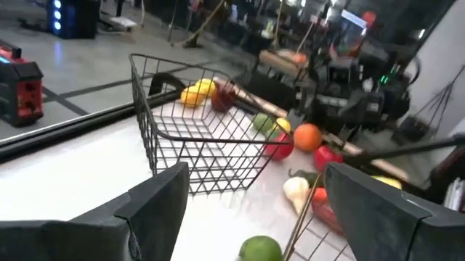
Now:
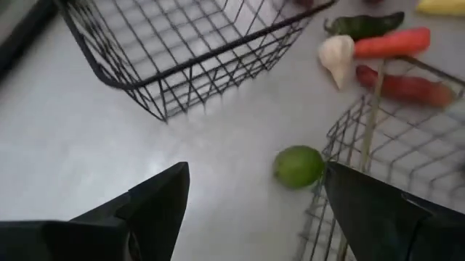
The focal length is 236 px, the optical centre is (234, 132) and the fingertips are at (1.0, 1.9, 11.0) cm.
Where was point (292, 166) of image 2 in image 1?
[256, 246]
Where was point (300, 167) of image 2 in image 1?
[262, 247]
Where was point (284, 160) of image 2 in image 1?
[249, 241]
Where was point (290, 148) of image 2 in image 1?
[255, 236]
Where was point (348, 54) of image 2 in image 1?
[304, 191]
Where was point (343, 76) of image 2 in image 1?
[301, 205]
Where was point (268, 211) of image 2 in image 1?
out of view
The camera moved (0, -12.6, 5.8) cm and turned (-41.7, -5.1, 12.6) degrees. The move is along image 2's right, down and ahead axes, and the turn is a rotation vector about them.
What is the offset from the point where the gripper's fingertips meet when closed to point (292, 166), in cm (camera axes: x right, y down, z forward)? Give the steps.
Same point in image 1: (256, 246)
Lens distortion: small
Without the rotation = (256, 246) rotated by (41.7, 5.1, -12.6) degrees = (281, 57)
Disparity in y = 57 - 166 = -109 px
Pixels from centre = 57 - 132 = -75 px
Depth = (focal length * move down - pixels from centre * move ahead) / disparity = (236 * (-12.6) - (-75) * 5.8) / (-109) = (-2973.6 - (-435)) / (-109) = -2538.6 / (-109) = 23.3 cm
Right of the camera = (x - centre x) * depth / focal length = (292 - 234) * 23.3 / 236 = 5.7 cm
Down from the camera = (y - centre y) * depth / focal length = (166 - 132) * 23.3 / 236 = 3.4 cm
Offset = (right, down, depth) - fingertips = (5.7, 3.4, 23.3) - (1.0, 1.9, 11.0) = (4.7, 1.5, 12.3) cm
If I closed now, would that point be between the fingertips? no
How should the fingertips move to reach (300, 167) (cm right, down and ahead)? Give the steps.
Same point in image 1: (262, 247)
Lens distortion: small
Without the rotation = (262, 247) rotated by (41.7, 5.1, -12.6) degrees = (287, 56)
Disparity in y = 56 - 167 = -111 px
Pixels from centre = 56 - 132 = -76 px
Depth = (focal length * move down - pixels from centre * move ahead) / disparity = (236 * (-12.6) - (-76) * 5.8) / (-111) = (-2973.6 - (-440.8)) / (-111) = -2532.8 / (-111) = 22.8 cm
Right of the camera = (x - centre x) * depth / focal length = (300 - 234) * 22.8 / 236 = 6.4 cm
Down from the camera = (y - centre y) * depth / focal length = (167 - 132) * 22.8 / 236 = 3.4 cm
Offset = (right, down, depth) - fingertips = (6.4, 3.4, 22.8) - (1.0, 1.9, 11.0) = (5.4, 1.5, 11.8) cm
If I closed now, would that point be between the fingertips? no
